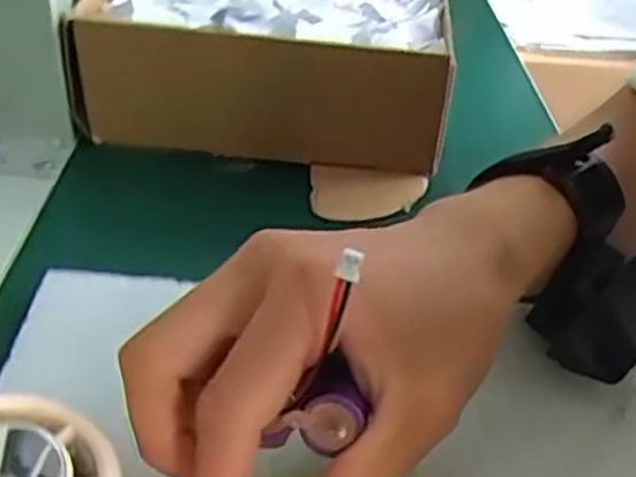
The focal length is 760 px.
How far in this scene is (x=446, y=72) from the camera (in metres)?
0.404

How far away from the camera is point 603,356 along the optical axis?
277 mm

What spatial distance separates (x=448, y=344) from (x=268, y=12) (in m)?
0.277

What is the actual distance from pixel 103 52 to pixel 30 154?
0.066m

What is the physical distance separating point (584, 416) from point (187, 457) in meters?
0.158

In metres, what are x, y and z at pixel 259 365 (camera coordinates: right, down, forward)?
(-0.015, 0.032, 0.188)

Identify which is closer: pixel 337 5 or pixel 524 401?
pixel 524 401

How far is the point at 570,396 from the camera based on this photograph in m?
0.288

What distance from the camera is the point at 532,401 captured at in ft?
0.911

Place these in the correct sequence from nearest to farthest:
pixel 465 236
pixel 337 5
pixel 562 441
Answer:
pixel 465 236 < pixel 562 441 < pixel 337 5

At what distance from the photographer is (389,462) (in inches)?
7.83

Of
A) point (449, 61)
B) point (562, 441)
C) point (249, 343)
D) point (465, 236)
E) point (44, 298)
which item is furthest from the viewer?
point (449, 61)

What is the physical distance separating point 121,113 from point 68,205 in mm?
84

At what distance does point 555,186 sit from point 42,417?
19.3cm

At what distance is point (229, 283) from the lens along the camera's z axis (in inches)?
7.97

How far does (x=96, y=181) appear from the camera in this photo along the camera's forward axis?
0.403 m

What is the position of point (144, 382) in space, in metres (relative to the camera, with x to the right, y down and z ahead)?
(-0.045, 0.038, 0.200)

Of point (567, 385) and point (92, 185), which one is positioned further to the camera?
point (92, 185)

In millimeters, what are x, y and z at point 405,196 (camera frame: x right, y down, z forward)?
(48, -23, 418)

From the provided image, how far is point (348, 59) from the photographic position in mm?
411

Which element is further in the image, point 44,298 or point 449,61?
point 449,61

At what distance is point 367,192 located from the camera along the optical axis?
0.419 metres

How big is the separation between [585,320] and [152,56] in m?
0.260
